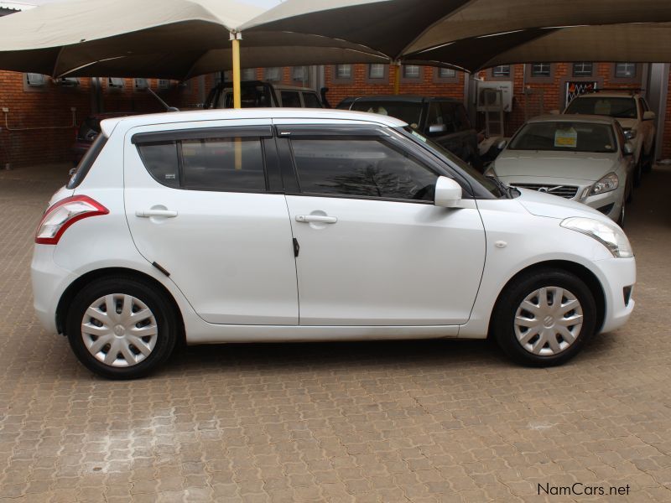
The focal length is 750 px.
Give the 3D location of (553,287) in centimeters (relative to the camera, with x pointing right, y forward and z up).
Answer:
(145, 496, -24)

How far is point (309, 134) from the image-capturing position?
16.3 feet

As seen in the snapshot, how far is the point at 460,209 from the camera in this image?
4902 mm

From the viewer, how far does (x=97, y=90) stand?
21.5m

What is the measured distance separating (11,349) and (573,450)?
411 cm

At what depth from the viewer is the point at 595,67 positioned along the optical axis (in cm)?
2130

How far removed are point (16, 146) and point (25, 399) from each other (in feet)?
53.0

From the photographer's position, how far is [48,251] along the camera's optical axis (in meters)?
4.78

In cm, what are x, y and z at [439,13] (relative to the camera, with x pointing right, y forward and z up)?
(152, 1088, 347)

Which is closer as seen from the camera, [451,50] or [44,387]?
[44,387]

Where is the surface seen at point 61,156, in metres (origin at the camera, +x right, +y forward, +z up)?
(-7.60, 20.70, 2.64)

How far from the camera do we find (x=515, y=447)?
3979 mm

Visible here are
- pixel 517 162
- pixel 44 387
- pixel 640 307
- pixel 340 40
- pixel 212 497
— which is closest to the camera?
pixel 212 497

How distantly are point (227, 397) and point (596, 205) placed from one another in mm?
6263

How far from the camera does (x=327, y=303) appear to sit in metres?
4.87

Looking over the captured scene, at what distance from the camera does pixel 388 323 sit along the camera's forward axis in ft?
16.1

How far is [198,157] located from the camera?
16.0ft

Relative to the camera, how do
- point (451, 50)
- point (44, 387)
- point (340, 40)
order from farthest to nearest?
point (451, 50)
point (340, 40)
point (44, 387)

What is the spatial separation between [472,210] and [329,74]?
19775mm

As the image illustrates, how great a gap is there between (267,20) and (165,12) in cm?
217

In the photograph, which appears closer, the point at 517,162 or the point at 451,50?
the point at 517,162

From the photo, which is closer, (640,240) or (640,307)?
(640,307)

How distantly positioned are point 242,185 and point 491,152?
26.9ft
